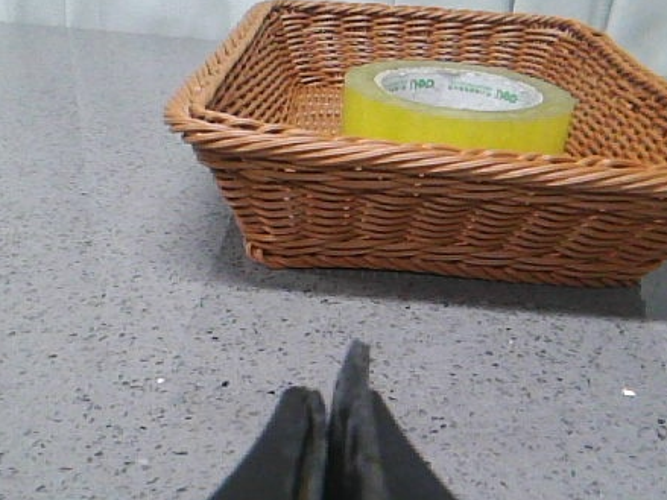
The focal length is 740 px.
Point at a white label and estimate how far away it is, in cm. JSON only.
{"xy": [423, 85], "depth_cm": 40.2}
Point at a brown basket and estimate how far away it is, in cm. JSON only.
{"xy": [652, 169], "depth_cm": 26.8}
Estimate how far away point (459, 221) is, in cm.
29.0
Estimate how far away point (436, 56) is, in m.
0.565
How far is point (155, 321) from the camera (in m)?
0.278
